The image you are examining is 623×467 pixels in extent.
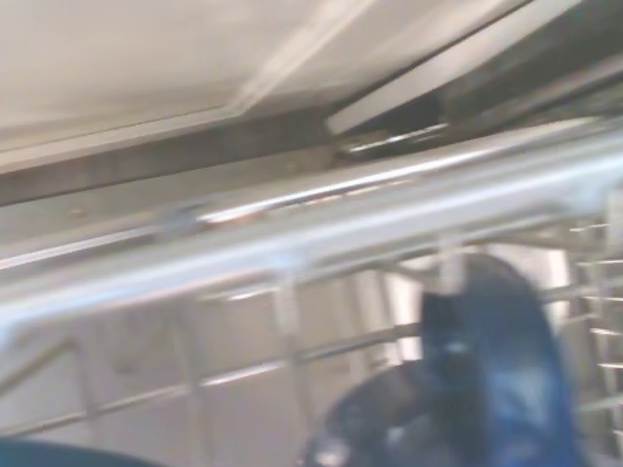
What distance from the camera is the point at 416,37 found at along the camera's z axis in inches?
19.54

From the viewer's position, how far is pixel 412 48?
53.6 centimetres

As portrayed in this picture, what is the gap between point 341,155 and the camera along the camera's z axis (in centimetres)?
60.8

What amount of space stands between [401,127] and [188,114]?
0.585 feet

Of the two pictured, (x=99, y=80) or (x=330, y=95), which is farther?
(x=330, y=95)

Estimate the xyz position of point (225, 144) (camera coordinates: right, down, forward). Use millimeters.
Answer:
(-82, -85, 779)

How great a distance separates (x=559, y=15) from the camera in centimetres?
36.2

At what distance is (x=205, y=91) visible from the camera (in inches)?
22.18

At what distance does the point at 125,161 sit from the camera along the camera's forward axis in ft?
2.492

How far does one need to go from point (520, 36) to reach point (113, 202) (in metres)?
0.261

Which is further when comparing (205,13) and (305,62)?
(305,62)

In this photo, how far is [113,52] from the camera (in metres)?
0.373

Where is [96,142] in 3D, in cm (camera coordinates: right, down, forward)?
(-18.1, -7.7, 68.4)

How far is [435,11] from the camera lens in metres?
0.430

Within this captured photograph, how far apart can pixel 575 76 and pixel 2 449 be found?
12.93 inches

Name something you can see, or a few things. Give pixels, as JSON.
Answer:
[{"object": "mug", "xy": [441, 459]}]

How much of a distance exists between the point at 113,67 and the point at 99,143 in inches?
11.33

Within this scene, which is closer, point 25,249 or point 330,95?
point 25,249
